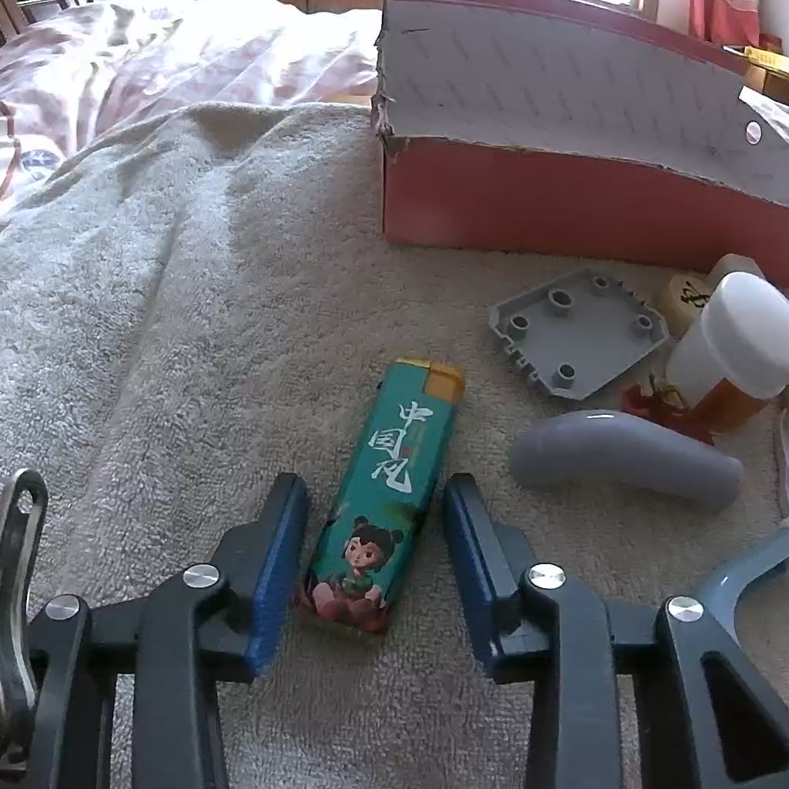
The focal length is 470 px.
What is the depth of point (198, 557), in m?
0.11
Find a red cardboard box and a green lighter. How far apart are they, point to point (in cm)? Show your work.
Red cardboard box: at (537, 122), depth ≈ 27.8 cm
Green lighter: at (358, 566), depth ≈ 10.0 cm
Difference across the image ≈ 23.9 cm
Depth difference = 27.8 − 10.0 = 17.8 cm
Straight-line distance = √(difference across the image² + depth difference²) = √(23.9² + 17.8²) = 29.8 cm
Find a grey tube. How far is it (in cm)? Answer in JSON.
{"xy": [576, 445], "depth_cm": 11.3}
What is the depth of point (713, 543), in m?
0.11
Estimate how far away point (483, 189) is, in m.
0.16
